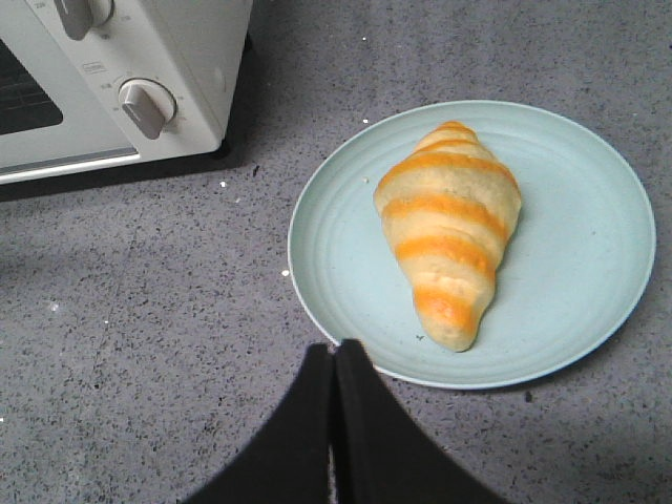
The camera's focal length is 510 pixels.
In camera coordinates, the surface at column 259, row 149 has a depth of 0.414 metres.
In camera coordinates, the surface at column 643, row 143 has a depth of 0.332 metres.
In camera coordinates, the surface at column 443, row 461 has a depth of 0.070 metres.
In camera coordinates, the surface at column 533, row 237 has a depth of 0.305 metres.
